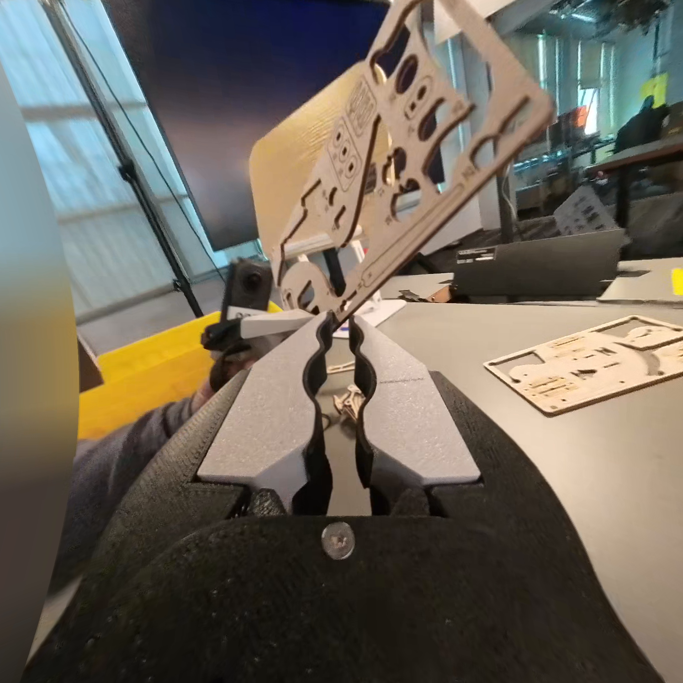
Prompt: closer to camera: the grey table at (591, 477) or the yellow bin at (148, 369)?
Response: the grey table

Prompt: From where the camera sits, does the dark box at (536, 262) lie nearer than the surface at (251, 412)? (Y/N)
Response: N

Prompt: how far away is the surface at (99, 421) from the camera in this shot
Response: 306 mm

Prompt: Can you estimate how far the yellow bin at (148, 369) is from the surface at (99, 421)?
Response: 75 mm

Prompt: i need the depth for the surface at (114, 259)
Response: 2250 mm

